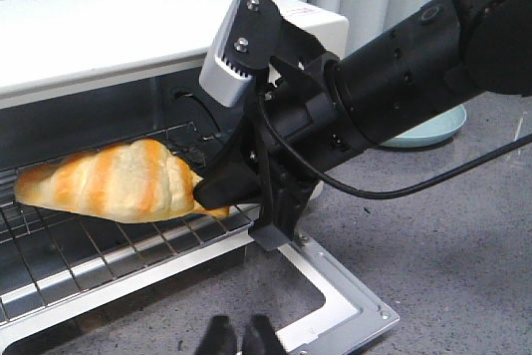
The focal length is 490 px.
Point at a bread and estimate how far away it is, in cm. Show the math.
Pixel: (126, 183)
Opposite edges: (15, 190), (198, 176)
Apparent span = sqrt((198 - 15)^2 + (190 - 176)^2) = 184 px
True span ≈ 13.2 cm
Distance = focal length * true span / apparent span = 490 * 13.2 / 184 = 35.2 cm
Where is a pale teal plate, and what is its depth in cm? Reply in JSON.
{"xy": [435, 131], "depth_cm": 63.0}
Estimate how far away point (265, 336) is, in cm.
9.9
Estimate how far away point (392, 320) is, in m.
0.35
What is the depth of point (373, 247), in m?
0.47
